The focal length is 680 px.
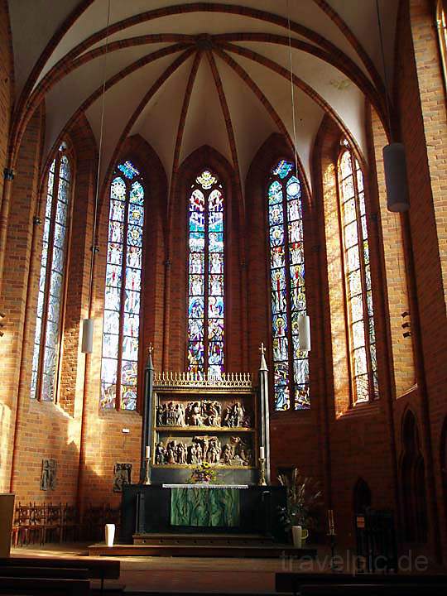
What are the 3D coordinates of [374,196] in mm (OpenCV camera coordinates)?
(3923, -2633, 17641)

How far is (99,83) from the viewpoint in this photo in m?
19.1

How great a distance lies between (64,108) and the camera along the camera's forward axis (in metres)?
18.7

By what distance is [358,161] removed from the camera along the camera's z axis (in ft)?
60.4

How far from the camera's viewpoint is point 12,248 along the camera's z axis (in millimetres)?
16984

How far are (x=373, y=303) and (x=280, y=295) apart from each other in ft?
14.3

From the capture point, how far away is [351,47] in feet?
53.6

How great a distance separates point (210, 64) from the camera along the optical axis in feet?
65.1

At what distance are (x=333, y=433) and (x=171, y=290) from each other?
675 cm

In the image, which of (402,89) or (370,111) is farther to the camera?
(370,111)

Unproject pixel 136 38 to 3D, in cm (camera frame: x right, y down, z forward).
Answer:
(-229, -687, 1798)

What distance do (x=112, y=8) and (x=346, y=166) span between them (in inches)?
313

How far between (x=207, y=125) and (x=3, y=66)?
8.22 metres

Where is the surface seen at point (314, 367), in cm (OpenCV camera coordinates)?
(262, 198, 1947)

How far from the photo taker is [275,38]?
18.0 meters

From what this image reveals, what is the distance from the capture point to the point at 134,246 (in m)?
21.8

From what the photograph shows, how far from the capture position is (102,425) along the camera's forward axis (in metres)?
19.3

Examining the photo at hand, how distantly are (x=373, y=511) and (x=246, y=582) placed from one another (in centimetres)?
322

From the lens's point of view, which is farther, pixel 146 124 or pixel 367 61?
pixel 146 124

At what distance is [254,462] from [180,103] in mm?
11488

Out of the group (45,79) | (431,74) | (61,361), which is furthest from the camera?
(61,361)

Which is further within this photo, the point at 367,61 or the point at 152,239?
the point at 152,239

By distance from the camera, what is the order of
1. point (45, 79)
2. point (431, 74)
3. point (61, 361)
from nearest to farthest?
point (431, 74), point (45, 79), point (61, 361)
